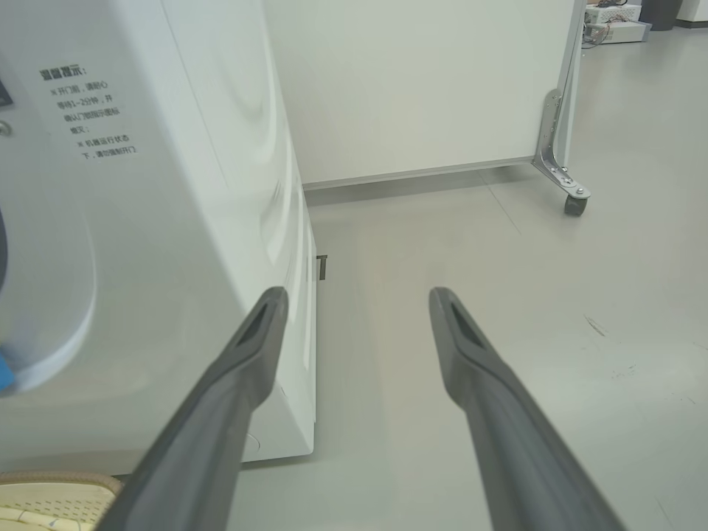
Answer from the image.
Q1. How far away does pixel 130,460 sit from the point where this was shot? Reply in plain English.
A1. In camera coordinates, pixel 130,460 has a depth of 385 mm.

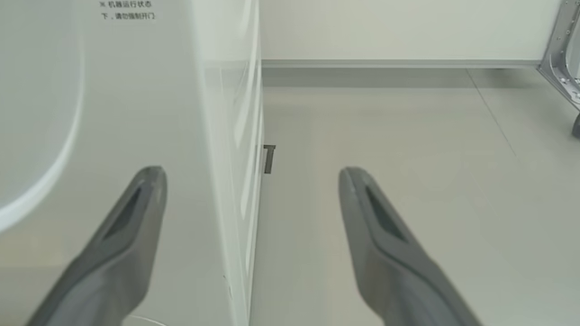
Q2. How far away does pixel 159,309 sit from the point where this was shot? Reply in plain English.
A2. In camera coordinates, pixel 159,309 has a depth of 377 mm.

